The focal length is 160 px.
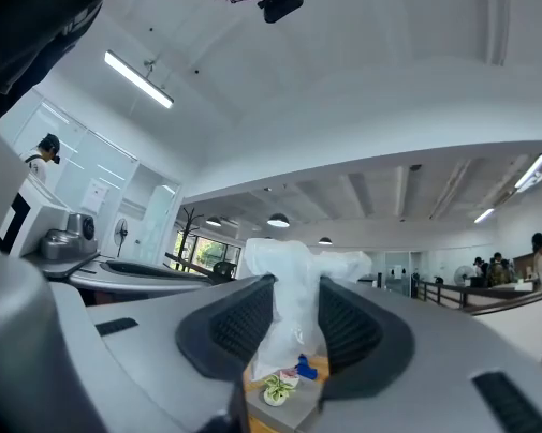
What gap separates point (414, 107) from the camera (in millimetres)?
991

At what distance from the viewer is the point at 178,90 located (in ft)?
7.623

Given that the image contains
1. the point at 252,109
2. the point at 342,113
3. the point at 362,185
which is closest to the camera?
the point at 342,113

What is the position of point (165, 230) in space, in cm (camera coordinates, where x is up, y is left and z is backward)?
(-30.3, 204.0, -295.6)

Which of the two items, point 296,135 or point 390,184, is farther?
point 390,184

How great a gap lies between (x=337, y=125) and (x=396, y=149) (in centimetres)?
73.1

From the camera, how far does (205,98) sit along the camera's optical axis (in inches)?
95.72

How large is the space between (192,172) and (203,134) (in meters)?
0.874

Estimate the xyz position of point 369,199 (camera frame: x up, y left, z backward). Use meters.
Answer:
(0.442, -2.787, -4.063)

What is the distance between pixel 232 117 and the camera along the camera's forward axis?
2.761 m

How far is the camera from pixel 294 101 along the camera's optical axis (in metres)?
2.195

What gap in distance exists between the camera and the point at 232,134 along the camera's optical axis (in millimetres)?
3083

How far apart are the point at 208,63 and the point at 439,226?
24.808 ft

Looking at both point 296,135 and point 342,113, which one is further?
point 296,135

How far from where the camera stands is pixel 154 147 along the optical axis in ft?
9.175

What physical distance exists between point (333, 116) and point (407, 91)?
91.2 cm

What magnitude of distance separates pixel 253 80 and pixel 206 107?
113.7 cm

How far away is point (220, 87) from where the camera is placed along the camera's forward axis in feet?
7.238

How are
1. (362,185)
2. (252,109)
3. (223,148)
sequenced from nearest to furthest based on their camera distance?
(252,109)
(223,148)
(362,185)

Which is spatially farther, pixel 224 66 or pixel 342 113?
pixel 224 66

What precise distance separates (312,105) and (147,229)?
3926 mm

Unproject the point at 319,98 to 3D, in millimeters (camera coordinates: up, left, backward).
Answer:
(1690, -646, -1891)

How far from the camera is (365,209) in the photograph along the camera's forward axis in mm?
4609
